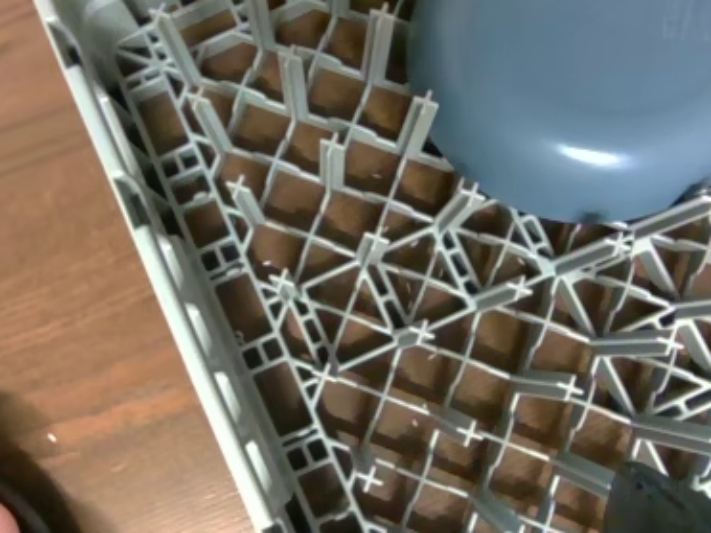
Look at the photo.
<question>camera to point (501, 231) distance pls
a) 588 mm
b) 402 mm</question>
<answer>b) 402 mm</answer>
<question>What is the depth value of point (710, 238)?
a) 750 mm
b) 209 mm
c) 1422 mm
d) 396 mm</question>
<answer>d) 396 mm</answer>
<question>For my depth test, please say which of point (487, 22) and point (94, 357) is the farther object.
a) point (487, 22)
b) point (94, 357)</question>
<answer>b) point (94, 357)</answer>
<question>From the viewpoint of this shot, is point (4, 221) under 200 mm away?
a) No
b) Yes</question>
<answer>a) No</answer>
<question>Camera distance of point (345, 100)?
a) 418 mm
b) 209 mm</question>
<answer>a) 418 mm</answer>
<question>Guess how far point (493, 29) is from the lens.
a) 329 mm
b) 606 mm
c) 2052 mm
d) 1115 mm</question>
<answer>a) 329 mm</answer>
